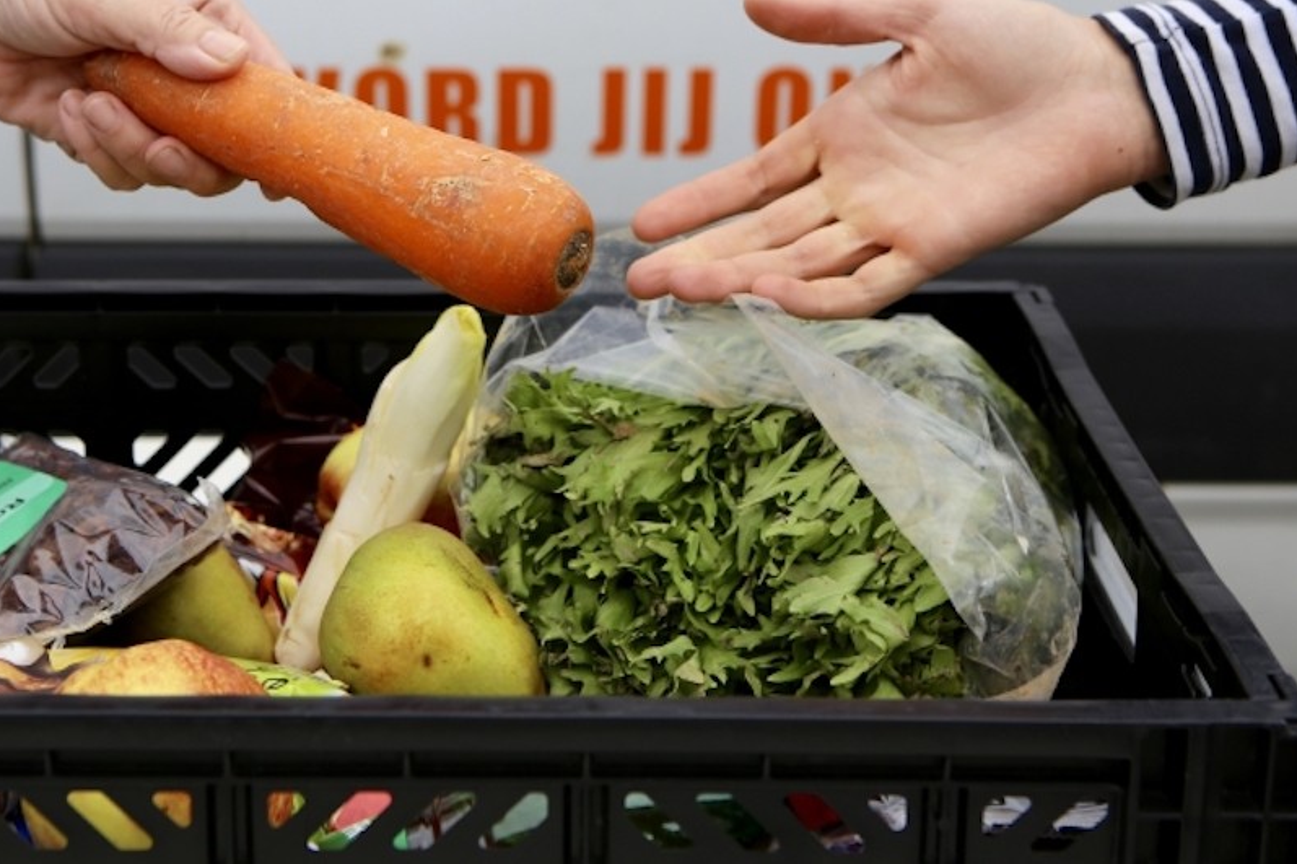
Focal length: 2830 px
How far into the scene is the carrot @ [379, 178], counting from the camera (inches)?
About 39.8 inches from the camera.
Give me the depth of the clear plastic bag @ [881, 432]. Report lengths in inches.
38.0 inches, roughly.
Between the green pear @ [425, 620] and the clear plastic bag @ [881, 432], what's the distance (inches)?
Roughly 6.6 inches.
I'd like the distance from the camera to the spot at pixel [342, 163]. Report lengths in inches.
I'd estimate 40.3 inches.
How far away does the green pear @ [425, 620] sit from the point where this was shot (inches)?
Somewhere near 37.2 inches.
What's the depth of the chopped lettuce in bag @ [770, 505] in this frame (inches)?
Maybe 37.9 inches.
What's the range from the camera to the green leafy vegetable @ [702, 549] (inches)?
Roughly 37.6 inches.
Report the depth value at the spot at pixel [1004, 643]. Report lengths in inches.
Maybe 36.6 inches.
